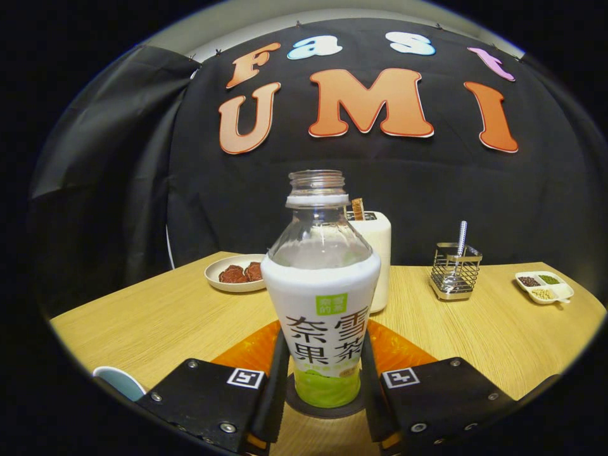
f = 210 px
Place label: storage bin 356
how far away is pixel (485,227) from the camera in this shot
0.38 meters

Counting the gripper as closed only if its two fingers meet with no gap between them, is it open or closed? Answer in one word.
Open

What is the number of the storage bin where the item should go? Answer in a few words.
bin 356

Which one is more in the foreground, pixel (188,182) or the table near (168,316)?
the table near (168,316)

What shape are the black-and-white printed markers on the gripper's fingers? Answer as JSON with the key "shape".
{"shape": "square"}

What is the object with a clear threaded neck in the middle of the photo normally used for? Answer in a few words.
holding a drink

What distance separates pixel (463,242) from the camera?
0.30 meters

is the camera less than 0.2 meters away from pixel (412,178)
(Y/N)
N

